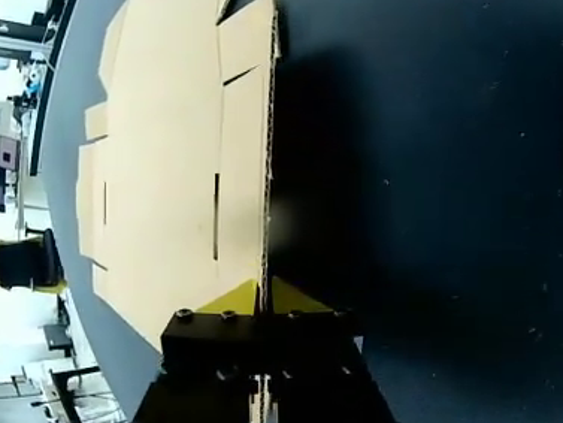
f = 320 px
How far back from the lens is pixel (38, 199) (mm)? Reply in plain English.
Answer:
That's 2925 mm.
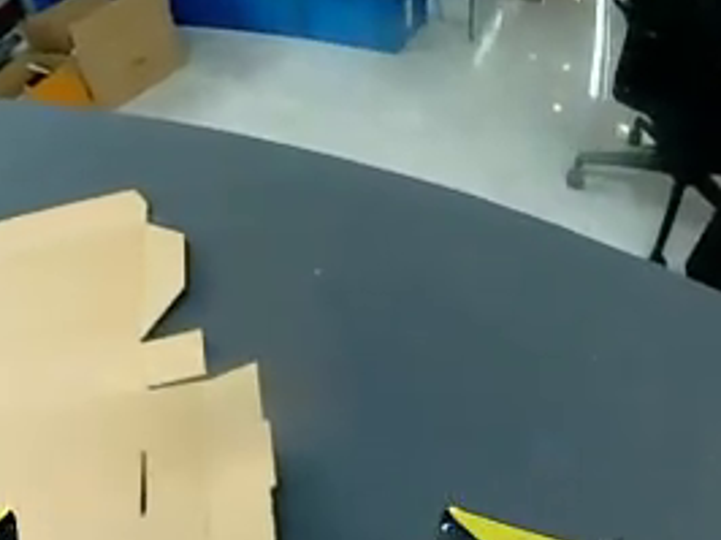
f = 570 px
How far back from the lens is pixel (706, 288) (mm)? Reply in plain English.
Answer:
That's 426 mm.
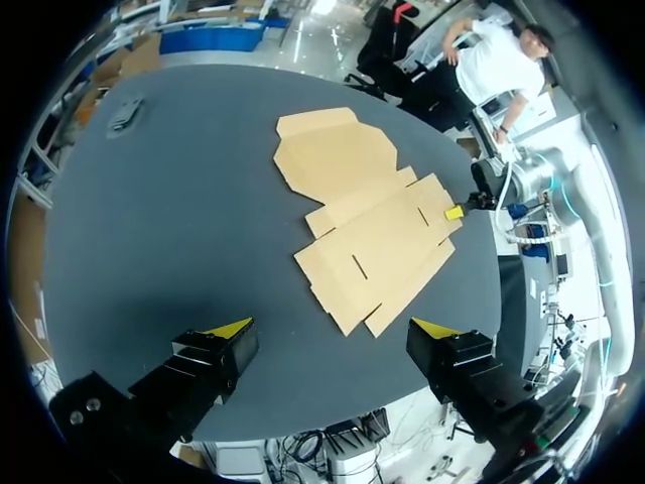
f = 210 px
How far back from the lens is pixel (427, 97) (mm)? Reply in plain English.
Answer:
That's 1068 mm.
